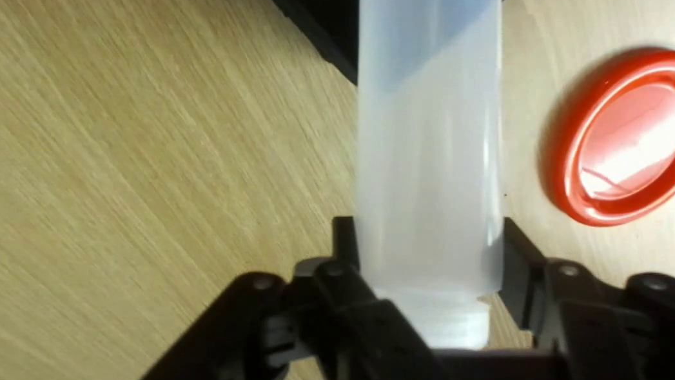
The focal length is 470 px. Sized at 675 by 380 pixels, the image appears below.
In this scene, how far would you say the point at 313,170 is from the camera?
0.989 feet

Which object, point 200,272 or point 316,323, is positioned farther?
point 200,272

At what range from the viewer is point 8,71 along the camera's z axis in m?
0.235

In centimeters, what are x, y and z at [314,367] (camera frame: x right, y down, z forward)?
(-1.9, 14.3, 38.3)

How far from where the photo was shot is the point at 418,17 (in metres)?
0.142

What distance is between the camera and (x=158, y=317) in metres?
0.324

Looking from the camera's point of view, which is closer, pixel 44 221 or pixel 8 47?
pixel 8 47

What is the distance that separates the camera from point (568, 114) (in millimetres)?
328

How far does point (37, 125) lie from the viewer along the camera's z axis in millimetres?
251

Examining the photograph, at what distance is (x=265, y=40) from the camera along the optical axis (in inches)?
10.19

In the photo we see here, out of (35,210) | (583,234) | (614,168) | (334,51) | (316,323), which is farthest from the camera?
(583,234)

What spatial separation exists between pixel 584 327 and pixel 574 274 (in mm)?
31

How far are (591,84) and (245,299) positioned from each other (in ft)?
0.992

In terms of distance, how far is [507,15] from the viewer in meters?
0.285

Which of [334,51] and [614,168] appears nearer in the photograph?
[334,51]

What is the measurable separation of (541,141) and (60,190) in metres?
0.310

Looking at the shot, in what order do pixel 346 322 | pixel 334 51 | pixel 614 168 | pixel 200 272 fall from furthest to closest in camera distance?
pixel 614 168
pixel 200 272
pixel 334 51
pixel 346 322

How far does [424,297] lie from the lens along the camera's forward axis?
0.476 feet

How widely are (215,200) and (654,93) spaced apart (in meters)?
0.309

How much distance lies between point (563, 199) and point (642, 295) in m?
0.254

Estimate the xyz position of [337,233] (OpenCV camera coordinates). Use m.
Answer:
(0.000, 0.014, 0.151)

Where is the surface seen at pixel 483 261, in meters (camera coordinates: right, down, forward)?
(0.045, 0.022, 0.145)

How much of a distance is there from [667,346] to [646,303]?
12 mm
